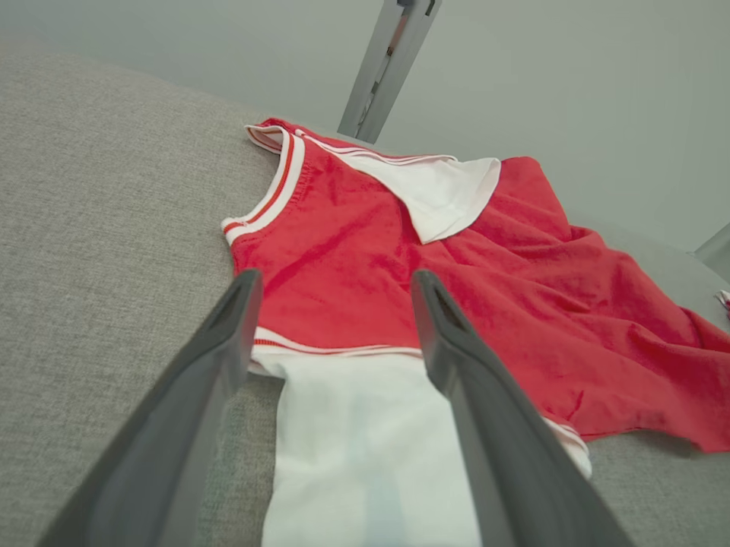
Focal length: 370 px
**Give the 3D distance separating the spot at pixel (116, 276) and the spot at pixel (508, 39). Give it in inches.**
26.4in

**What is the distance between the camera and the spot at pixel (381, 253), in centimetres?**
21.6cm

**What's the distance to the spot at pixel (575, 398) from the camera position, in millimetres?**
208mm

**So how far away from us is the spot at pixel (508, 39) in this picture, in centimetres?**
59.3cm

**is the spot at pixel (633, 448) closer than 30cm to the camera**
yes

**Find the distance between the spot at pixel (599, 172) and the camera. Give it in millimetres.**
806mm

